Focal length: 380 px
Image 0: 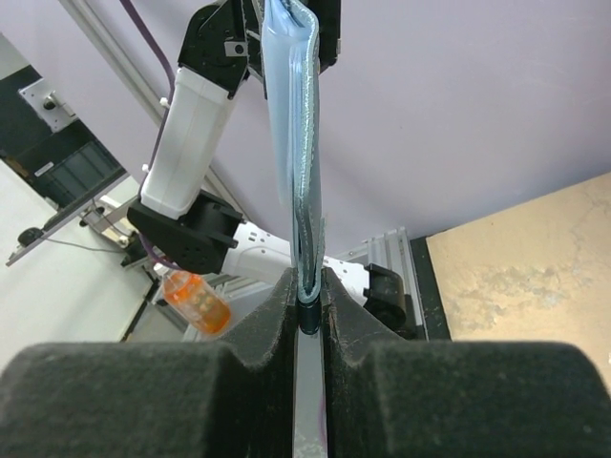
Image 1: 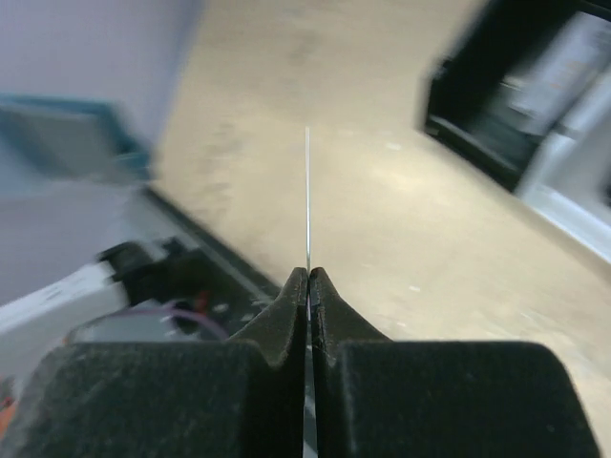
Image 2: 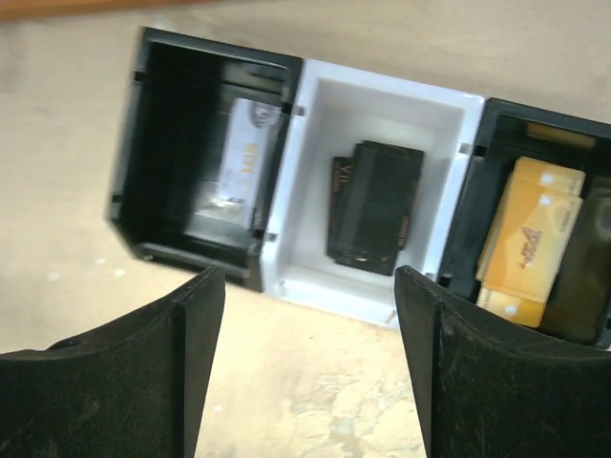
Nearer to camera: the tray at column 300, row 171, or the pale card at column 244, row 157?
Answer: the tray
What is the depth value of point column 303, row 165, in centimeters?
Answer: 28.3 cm
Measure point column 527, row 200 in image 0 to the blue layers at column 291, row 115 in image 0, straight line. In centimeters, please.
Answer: 74.2 cm
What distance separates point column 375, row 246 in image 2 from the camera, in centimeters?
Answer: 32.2 cm
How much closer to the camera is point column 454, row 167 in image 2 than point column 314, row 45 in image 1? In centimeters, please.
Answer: 27.2 cm
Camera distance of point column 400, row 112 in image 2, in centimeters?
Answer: 29.2 cm
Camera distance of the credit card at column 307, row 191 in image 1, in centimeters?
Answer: 50.3 cm
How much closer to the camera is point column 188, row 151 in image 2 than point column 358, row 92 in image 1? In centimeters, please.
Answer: 13.4 cm
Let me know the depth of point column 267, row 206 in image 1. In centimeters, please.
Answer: 55.3 cm
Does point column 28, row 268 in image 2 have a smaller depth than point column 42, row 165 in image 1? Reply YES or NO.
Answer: NO
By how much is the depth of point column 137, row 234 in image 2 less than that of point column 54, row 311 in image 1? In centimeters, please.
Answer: 14.4 cm
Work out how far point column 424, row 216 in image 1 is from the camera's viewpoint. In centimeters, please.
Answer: 41.3 cm
